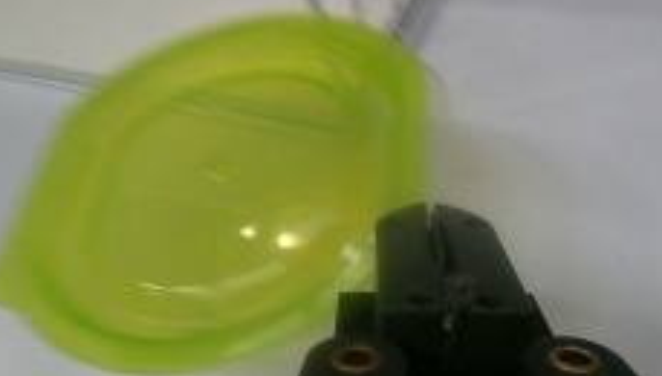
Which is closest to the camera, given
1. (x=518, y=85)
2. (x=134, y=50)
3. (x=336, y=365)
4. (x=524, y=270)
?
(x=336, y=365)

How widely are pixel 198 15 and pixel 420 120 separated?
0.568 ft

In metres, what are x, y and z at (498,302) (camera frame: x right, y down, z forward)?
(0.021, 0.015, 0.078)

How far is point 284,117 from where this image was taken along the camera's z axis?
0.538 ft

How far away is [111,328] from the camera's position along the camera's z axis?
133 mm

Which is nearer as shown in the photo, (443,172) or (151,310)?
(151,310)

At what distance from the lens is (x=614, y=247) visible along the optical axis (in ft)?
0.575

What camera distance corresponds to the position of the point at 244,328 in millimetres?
123

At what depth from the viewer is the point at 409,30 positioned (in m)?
0.253

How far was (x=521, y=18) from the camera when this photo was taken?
0.796ft

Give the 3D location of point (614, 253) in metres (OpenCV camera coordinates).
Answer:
(0.081, 0.019, 0.174)

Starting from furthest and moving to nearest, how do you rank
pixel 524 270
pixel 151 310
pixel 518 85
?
pixel 518 85 → pixel 524 270 → pixel 151 310

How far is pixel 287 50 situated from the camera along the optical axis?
0.562ft

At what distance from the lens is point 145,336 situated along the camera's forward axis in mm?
130

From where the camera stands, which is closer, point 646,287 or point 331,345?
point 331,345

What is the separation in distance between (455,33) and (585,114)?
0.065m

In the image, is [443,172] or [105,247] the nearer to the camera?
[105,247]

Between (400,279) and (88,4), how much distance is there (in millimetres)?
275

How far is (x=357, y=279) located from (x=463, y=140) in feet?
0.381

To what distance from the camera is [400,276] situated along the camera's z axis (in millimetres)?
85

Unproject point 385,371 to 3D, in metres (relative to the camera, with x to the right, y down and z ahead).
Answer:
(0.006, 0.021, 0.070)

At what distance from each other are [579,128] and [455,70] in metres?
0.053

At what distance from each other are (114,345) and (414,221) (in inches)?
2.75
